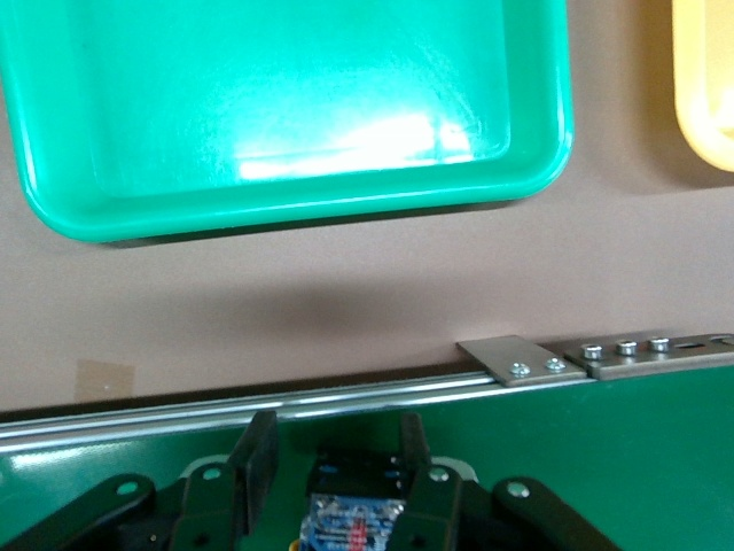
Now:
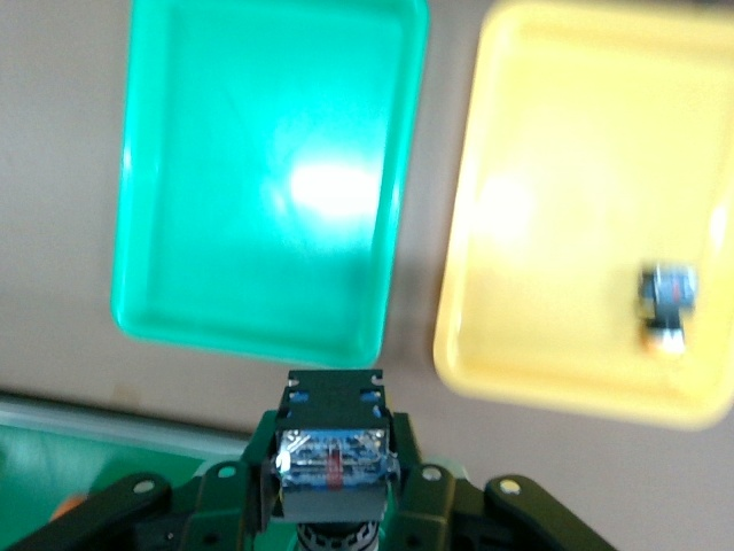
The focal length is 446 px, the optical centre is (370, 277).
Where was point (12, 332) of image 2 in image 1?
out of view
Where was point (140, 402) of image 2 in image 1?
[135, 385]
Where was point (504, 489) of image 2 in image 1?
on the gripper
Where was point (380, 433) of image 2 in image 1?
moved
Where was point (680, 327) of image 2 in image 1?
out of view
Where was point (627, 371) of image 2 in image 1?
out of view
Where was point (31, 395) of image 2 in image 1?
out of view
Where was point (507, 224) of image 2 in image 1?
out of view
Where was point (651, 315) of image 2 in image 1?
out of view
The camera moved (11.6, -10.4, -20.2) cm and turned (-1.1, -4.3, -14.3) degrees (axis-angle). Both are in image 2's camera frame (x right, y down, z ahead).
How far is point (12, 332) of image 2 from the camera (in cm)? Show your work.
In image 1: out of view, so can't triangulate
Depth by eye ≈ 44.3 cm
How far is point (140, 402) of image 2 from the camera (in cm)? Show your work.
In image 1: (135, 385)
Lens distortion: small
Without the rotation = (135, 385) rotated by (1.1, 4.3, 14.3) degrees = (159, 317)
Disparity in y = 317 - 402 = -85 px
Pixels from centre = 317 - 277 = 40 px
Depth = (focal length × move down - pixels from centre × move ahead) / disparity = (446 × (-10.4) - 40 × (-20.2)) / (-85) = (-4638.4 - (-808)) / (-85) = -3830.4 / (-85) = 45.1 cm
